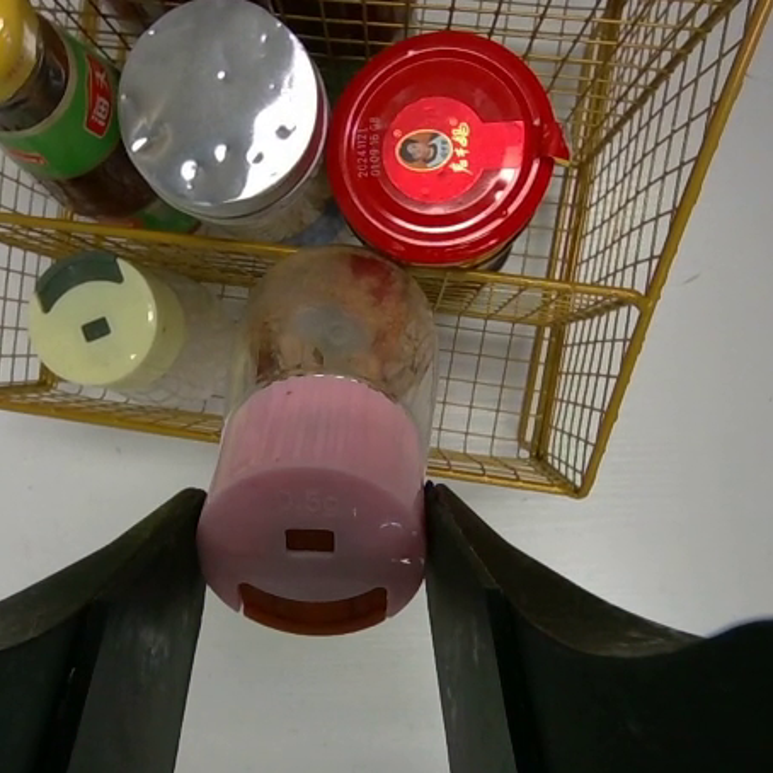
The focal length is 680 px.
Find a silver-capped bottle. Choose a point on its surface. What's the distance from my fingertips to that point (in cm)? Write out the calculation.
Where the fingertips would meet: pixel (316, 500), depth ≈ 14.9 cm
Silver-capped bottle: pixel (222, 106), depth ≈ 18.4 cm
Ahead = object depth − fingertip depth = 18.4 − 14.9 = 3.5 cm
Right of the fingertips ≈ -2.7 cm
Down from the fingertips ≈ -10.4 cm
Straight-line distance = √(ahead² + right² + down²) = √(3.5² + (-2.7)² + (-10.4)²) = 11.3 cm
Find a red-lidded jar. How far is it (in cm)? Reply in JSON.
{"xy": [440, 148], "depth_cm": 19.4}
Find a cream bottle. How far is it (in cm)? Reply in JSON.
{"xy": [104, 320], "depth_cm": 23.4}
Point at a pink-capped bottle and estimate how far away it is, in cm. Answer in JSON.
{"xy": [312, 538], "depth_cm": 12.5}
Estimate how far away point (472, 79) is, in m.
0.19
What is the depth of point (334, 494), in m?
0.12
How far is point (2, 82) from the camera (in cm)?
15.3
